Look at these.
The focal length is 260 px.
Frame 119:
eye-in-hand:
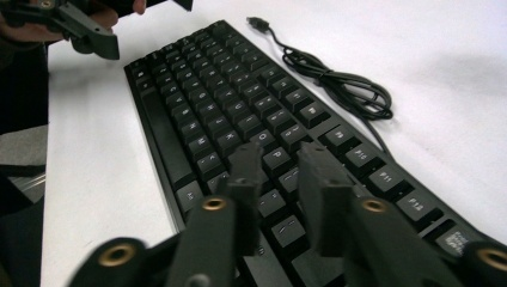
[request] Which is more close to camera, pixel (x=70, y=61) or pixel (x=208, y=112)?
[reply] pixel (x=208, y=112)
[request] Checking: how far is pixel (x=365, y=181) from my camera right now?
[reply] 144 millimeters
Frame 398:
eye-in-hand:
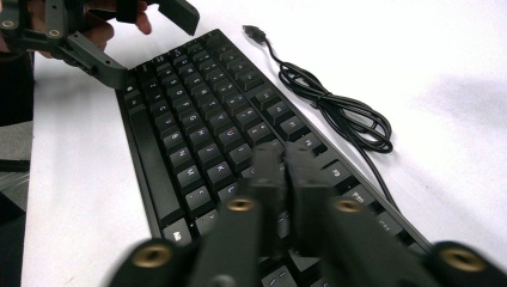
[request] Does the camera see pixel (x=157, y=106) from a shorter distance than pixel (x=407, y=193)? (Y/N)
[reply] N
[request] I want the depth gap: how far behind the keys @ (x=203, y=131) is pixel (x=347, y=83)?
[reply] 34 millimeters
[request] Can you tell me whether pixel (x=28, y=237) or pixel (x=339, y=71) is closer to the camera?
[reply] pixel (x=28, y=237)
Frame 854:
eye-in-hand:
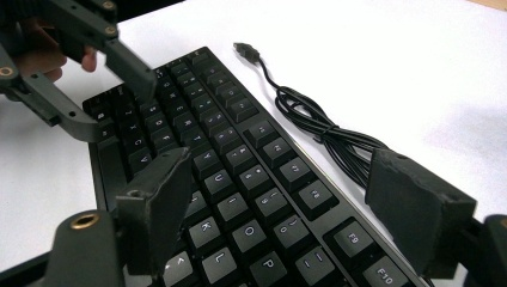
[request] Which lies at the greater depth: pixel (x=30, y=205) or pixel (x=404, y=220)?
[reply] pixel (x=30, y=205)
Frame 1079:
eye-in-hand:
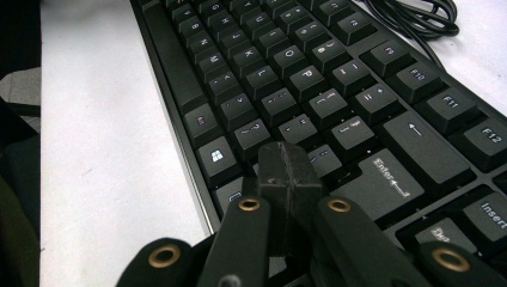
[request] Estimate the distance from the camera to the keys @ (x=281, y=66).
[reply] 140 millimeters
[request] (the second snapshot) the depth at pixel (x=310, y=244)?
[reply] 75 millimeters
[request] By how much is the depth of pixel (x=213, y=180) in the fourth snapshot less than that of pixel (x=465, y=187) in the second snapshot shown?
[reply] 40 millimeters
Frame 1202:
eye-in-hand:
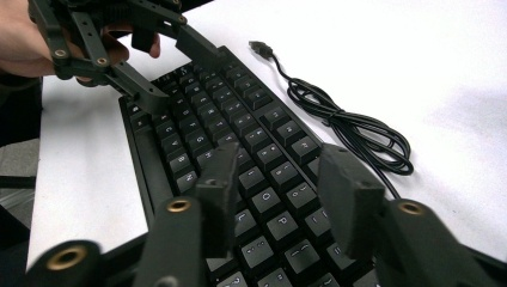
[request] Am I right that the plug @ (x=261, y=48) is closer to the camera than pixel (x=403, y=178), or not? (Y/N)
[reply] N
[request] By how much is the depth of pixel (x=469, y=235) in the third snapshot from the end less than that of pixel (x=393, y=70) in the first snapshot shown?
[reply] 165 millimeters
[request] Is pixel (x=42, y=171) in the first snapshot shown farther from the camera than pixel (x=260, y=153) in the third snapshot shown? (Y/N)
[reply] Y
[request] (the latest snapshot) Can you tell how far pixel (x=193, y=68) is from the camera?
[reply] 273 millimeters
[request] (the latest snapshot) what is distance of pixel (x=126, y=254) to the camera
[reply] 65 millimeters
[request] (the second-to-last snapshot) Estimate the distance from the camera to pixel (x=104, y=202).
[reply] 145 millimeters
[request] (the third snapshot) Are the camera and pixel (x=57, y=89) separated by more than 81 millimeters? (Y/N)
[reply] Y
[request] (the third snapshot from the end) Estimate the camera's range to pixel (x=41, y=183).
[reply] 200 millimeters
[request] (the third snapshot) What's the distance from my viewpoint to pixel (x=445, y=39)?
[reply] 243 millimeters
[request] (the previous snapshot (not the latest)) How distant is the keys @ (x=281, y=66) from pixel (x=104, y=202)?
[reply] 124 millimeters
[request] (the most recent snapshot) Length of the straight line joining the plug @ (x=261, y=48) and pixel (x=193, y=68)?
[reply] 78 millimeters
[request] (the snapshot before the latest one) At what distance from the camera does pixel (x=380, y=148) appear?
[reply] 109 millimeters
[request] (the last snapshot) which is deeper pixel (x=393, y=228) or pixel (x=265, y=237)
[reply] pixel (x=265, y=237)
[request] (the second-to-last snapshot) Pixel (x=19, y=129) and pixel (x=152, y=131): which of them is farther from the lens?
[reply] pixel (x=19, y=129)
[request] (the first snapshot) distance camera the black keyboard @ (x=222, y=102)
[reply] 210 millimeters
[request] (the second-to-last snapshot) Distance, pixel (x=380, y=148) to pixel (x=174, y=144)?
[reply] 111 millimeters
